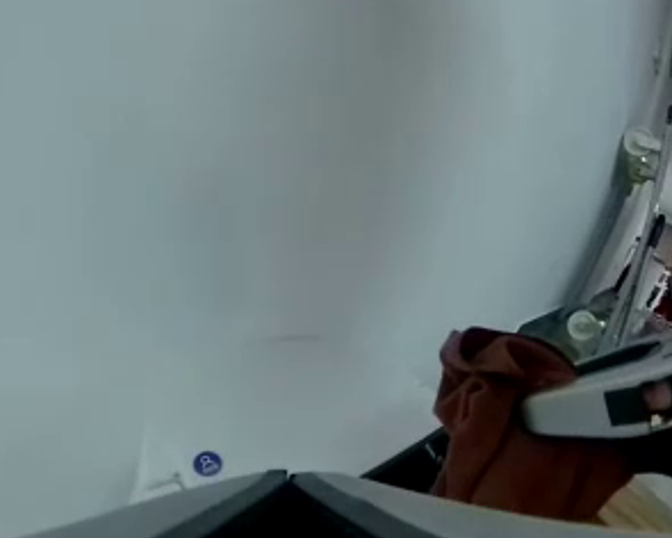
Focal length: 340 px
Q: If I'm looking through this camera, how far away is the cloth located at x=506, y=418, in centimetres? No need to be exact. Just the number.
A: 19
Q: what depth is the point at x=315, y=411 at
Give it in centimetres. No need to be exact. Just the number.
A: 30
Q: Which would the camera see as farther away: the point at x=74, y=112 or the point at x=470, y=51?
A: point at x=470, y=51
Q: Give me the difference in range between the point at x=133, y=434 and the point at x=251, y=33, the first being farther. Give it in centimetres. No need to be exact. Just the number.
A: 8
Q: Say the depth of the point at x=379, y=530. Give it in centimetres. No need to be exact. Just the number.
A: 7
Q: Are the camera and the point at x=543, y=381 separated by more than 30 cm? True or false?
A: false
